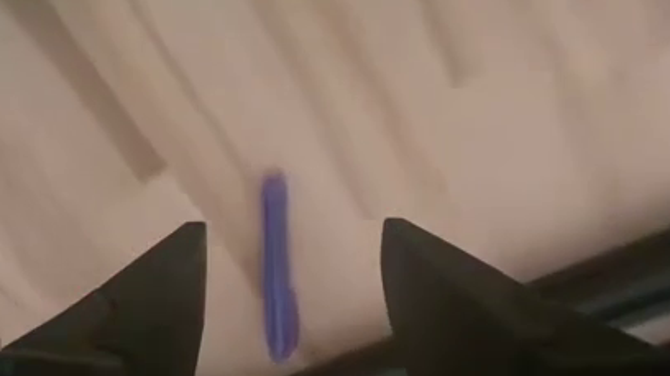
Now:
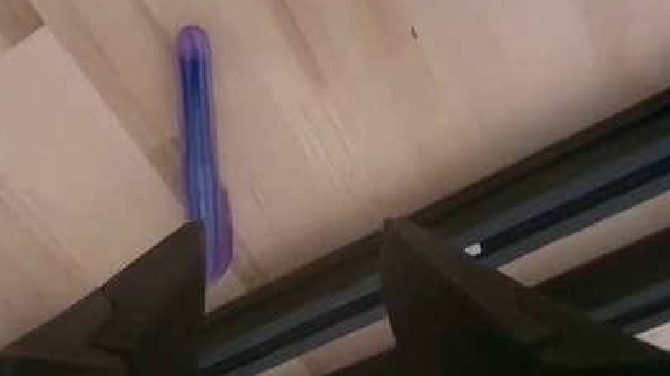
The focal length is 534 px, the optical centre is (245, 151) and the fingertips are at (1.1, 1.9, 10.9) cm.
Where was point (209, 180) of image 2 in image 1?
[282, 282]
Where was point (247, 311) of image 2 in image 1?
out of view
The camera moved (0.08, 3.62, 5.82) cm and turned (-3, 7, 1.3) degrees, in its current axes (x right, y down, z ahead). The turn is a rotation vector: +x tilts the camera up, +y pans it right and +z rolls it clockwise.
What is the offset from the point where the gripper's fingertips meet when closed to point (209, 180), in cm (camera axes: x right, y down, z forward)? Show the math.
In image 1: (282, 282)
Lens distortion: small
With the camera's turn undone = (282, 282) rotated by (3, -7, -1.3) degrees = (219, 252)
Shift in y = 252 - 180 = 72 px
Pixels from centre = 252 - 151 = 101 px
Depth = (focal length × move down - pixels from centre × move ahead) / shift = (534 × 3.62 - 101 × 5.82) / 72 = (1933.08 - 587.82) / 72 = 1345.26 / 72 = 18.7 cm
Right of the camera = (x - centre x) × depth / focal length = (209 - 245) × 18.7 / 534 = -1.3 cm
Down from the camera = (y - centre y) × depth / focal length = (180 - 151) × 18.7 / 534 = 1.0 cm
Offset = (right, down, depth) - fingertips = (-1.3, 1.0, 18.7) - (1.1, 1.9, 10.9) = (-2.4, -0.9, 7.8) cm
Would closing now pinch that exact spot? no
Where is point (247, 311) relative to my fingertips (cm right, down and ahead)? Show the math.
In image 1: out of view, so can't triangulate
Estimated depth ≈ 19.9 cm
Right of the camera = (x - centre x) × depth / focal length = (247 - 245) × 19.9 / 534 = 0.1 cm
Down from the camera = (y - centre y) × depth / focal length = (311 - 151) × 19.9 / 534 = 6.0 cm
Offset = (right, down, depth) - fingertips = (0.1, 6.0, 19.9) - (1.1, 1.9, 10.9) = (-1.0, 4.1, 9.0) cm
Would closing now pinch that exact spot? no
